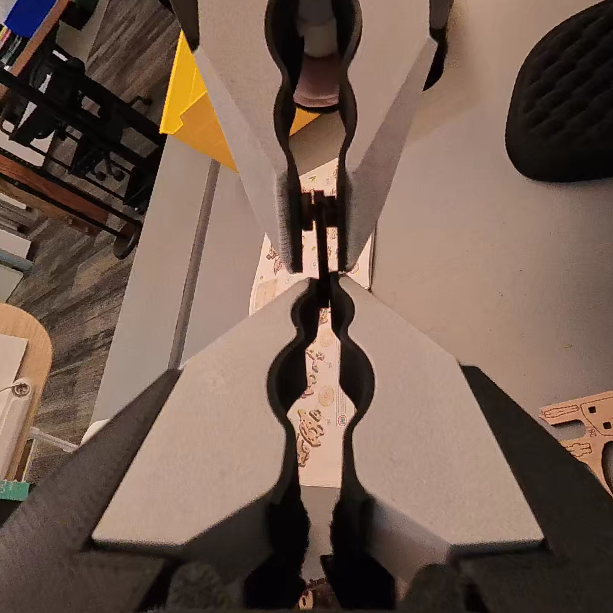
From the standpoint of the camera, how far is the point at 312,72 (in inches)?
7.66

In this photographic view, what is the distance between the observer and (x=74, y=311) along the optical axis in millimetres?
2937

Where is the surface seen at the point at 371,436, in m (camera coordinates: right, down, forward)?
(0.011, 0.022, 0.079)

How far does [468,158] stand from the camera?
0.35 metres

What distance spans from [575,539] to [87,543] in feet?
0.22

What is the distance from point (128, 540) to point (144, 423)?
23 millimetres

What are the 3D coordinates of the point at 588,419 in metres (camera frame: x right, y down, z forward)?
(0.143, 0.058, 0.229)

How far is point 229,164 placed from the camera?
0.58 meters

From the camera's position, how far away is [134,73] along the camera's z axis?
4022 millimetres

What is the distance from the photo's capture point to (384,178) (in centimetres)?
12.6

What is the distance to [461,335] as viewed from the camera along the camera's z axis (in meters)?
0.30

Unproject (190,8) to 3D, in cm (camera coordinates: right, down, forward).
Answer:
(-3.1, -8.0, 13.1)

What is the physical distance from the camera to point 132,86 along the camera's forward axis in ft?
12.92

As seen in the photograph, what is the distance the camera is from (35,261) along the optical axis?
4.01m
